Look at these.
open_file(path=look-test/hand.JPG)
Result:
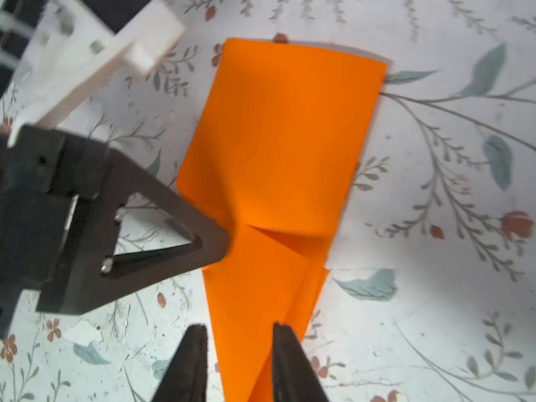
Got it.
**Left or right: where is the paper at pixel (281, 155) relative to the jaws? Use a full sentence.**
Horizontally, the paper at pixel (281, 155) is offset from the gripper to the right.

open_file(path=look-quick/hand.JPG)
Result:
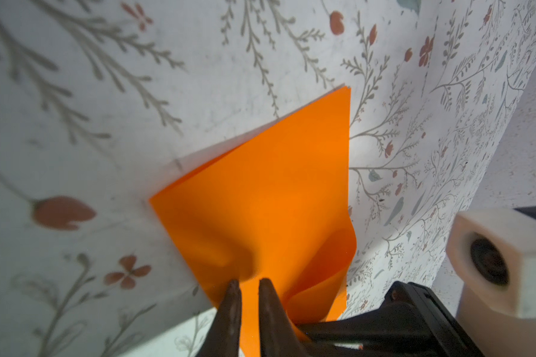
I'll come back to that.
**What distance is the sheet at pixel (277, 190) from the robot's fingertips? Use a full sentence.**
From the end effector fingertips to the sheet at pixel (277, 190) it is 46 mm.

